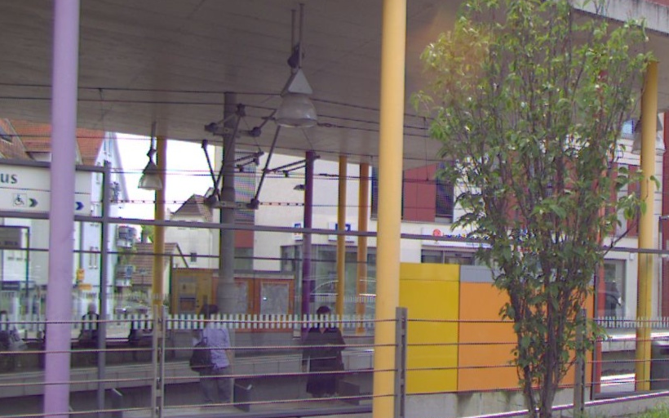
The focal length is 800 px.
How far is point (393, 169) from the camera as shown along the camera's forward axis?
9.26 meters

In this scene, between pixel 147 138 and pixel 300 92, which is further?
pixel 147 138

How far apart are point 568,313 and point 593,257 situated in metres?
0.47

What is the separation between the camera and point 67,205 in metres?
8.30

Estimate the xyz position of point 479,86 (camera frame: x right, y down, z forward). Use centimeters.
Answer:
(121, -97, 664)

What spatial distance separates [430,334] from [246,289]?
469 inches

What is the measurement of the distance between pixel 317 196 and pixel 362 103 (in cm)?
1156

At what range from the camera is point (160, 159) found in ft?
69.6

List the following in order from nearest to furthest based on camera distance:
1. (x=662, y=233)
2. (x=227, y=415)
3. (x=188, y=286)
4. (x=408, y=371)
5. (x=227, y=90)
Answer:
(x=227, y=415)
(x=408, y=371)
(x=227, y=90)
(x=188, y=286)
(x=662, y=233)

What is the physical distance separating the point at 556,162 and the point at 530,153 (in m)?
0.22

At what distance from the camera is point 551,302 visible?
6165mm

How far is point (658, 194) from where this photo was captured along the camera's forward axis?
34.2 meters

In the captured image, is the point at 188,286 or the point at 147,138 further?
the point at 188,286

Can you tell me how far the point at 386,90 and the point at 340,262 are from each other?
13.4 metres

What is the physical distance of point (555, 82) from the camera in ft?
20.4

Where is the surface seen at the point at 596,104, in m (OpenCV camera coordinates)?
(1.99, -0.75, 5.98)

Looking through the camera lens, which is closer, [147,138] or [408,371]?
[408,371]

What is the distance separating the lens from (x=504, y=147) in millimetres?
6426

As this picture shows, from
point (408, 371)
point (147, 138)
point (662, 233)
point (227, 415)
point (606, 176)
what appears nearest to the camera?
point (606, 176)

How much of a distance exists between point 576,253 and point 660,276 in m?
30.3

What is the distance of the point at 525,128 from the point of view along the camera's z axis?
19.5 feet

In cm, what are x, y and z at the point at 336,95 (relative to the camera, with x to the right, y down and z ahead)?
(8, -211, 1600)

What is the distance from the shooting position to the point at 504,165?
6.76m
